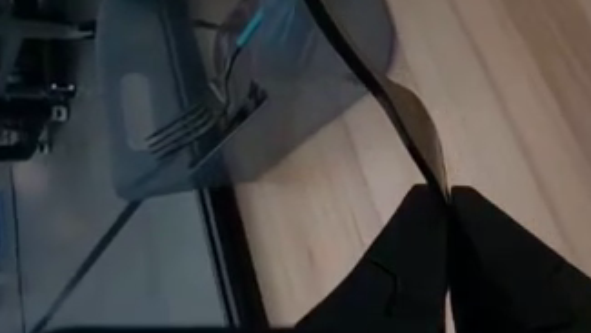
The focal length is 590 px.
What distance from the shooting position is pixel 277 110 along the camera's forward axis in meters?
0.301

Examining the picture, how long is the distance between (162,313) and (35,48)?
2.011 metres

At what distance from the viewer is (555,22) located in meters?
0.215

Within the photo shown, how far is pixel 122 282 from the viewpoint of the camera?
3043 millimetres

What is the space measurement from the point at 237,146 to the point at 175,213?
2.274m

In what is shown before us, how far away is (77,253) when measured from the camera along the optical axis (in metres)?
3.608

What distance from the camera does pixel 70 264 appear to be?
372.6cm

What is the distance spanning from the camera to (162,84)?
0.428 metres

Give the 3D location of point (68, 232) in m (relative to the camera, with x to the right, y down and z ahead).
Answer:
(-1.303, 0.371, 3.778)

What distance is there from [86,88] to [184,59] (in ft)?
10.915

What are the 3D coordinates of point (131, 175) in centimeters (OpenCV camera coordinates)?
(-9.8, 0.4, 38.6)

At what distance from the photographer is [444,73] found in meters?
0.265

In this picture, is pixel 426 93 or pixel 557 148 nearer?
pixel 557 148

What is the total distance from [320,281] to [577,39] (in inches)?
7.95

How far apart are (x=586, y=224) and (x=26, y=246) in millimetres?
4782

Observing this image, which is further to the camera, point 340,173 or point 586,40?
point 340,173

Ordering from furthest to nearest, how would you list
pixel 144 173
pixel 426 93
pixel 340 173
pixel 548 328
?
pixel 144 173 > pixel 340 173 > pixel 426 93 > pixel 548 328

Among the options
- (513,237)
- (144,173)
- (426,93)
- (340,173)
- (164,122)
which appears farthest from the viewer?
(164,122)

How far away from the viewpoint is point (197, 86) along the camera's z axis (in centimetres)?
43.8

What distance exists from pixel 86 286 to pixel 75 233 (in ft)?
1.124

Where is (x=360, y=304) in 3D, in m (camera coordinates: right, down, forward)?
(0.007, 0.015, 0.064)

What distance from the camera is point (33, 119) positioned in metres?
3.896
